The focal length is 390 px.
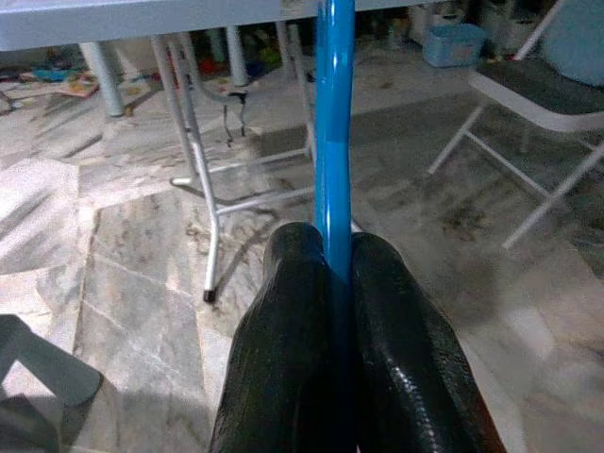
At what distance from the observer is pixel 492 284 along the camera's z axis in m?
1.029

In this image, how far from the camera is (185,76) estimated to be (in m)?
0.948

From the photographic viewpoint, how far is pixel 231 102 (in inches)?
39.54

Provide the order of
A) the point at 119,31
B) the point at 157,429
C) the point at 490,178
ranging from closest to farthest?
the point at 119,31 < the point at 157,429 < the point at 490,178

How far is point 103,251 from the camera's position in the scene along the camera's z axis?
3.859 ft

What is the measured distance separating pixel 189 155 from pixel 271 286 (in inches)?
43.05

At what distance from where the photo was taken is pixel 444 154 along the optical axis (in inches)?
53.24

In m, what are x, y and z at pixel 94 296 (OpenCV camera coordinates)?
(-0.579, 0.198, 1.050)

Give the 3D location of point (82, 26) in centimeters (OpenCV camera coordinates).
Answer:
(-27.7, -24.9, 47.5)

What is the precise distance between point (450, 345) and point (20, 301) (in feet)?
4.248

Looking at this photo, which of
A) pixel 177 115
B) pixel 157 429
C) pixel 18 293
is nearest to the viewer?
pixel 157 429

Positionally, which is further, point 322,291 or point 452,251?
point 452,251

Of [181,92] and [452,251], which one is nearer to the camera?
[181,92]

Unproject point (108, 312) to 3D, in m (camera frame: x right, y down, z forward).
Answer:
(-0.520, 0.233, 1.009)

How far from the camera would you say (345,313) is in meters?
0.074

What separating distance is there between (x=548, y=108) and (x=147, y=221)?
3.935ft

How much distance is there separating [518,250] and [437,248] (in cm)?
23.8

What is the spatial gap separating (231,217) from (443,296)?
69.9 cm

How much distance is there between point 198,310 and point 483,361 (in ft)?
2.340

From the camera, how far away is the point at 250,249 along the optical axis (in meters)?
1.157

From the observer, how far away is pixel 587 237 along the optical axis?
1.150 meters

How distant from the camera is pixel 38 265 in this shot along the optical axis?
114.6cm

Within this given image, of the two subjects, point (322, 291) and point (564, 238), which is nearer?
point (322, 291)
